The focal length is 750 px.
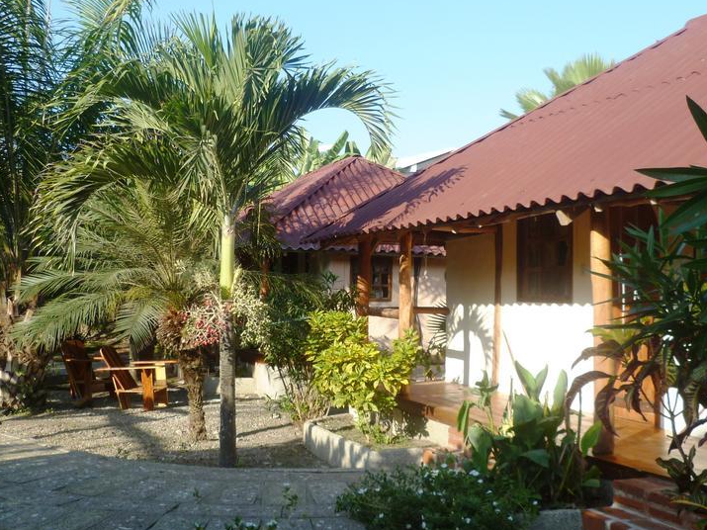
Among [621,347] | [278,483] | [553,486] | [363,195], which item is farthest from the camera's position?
[363,195]

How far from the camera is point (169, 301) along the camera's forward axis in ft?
32.0

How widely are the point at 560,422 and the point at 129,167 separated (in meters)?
5.57

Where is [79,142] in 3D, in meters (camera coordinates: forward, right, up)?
(11.09, -4.09, 1.82)

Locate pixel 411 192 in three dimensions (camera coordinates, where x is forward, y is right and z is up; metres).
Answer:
(10.65, 0.82, 1.03)

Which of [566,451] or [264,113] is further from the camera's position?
[264,113]

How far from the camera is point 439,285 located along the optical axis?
61.1ft

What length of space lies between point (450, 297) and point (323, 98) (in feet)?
14.5

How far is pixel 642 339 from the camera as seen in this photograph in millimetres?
4211

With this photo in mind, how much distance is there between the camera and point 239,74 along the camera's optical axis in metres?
7.80

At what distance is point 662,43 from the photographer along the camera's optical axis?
10.1 metres

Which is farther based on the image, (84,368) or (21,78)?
(84,368)

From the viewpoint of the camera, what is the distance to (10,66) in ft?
34.5

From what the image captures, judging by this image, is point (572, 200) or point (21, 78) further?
point (21, 78)

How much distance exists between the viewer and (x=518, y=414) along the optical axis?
567 cm

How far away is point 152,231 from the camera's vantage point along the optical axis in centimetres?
962

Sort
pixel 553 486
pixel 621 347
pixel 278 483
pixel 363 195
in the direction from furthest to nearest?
pixel 363 195
pixel 278 483
pixel 553 486
pixel 621 347

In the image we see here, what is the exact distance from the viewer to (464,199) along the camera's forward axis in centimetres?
865

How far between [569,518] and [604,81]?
6.83 m

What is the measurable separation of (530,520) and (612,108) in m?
5.48

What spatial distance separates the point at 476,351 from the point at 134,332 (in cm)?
469

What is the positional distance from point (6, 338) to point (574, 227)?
8.27 metres

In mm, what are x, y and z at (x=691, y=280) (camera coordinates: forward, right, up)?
(3943, 1747, -77)
